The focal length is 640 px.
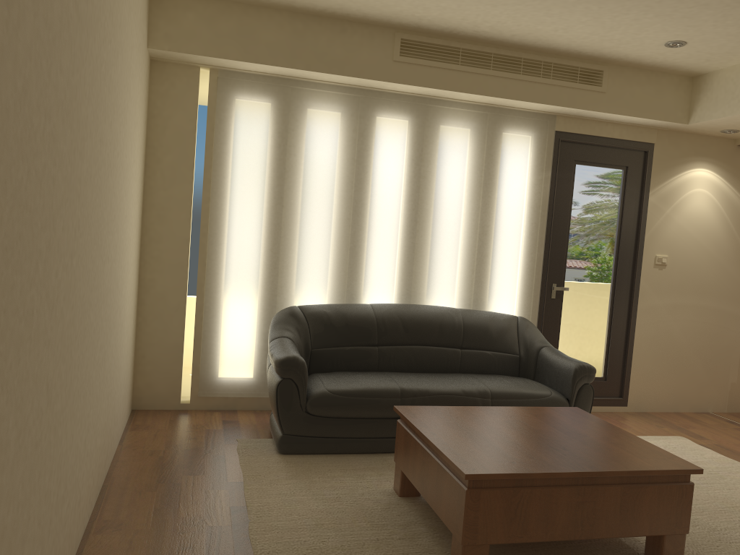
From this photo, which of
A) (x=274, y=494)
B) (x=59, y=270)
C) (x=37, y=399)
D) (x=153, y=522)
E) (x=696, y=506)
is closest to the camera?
(x=37, y=399)

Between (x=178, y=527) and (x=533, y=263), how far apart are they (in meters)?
3.67

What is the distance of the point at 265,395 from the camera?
5.06 meters

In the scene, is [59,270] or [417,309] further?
[417,309]

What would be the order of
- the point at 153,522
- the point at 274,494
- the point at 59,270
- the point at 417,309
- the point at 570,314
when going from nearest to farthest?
1. the point at 59,270
2. the point at 153,522
3. the point at 274,494
4. the point at 417,309
5. the point at 570,314

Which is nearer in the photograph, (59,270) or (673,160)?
(59,270)

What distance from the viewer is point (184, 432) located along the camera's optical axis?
4397 millimetres

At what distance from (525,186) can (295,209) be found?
6.52 ft

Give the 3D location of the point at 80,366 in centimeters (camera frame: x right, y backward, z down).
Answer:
(-116, -256, 35)

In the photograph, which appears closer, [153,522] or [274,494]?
[153,522]

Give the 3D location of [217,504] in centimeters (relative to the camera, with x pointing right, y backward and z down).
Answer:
(-79, -331, 117)

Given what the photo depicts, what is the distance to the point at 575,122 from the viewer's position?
555 centimetres

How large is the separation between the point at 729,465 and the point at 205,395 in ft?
12.7

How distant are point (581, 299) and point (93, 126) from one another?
4.49 meters

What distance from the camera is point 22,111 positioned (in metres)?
1.57

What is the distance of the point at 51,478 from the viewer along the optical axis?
215cm

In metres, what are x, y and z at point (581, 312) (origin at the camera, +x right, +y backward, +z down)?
(1.91, -5.79, 0.32)

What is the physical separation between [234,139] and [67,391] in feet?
9.53

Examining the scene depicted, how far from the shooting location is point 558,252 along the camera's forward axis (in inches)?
223

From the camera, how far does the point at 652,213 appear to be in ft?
19.1

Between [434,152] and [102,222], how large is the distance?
3011 millimetres

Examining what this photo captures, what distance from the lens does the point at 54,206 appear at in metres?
1.96

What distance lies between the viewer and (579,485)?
9.32 feet
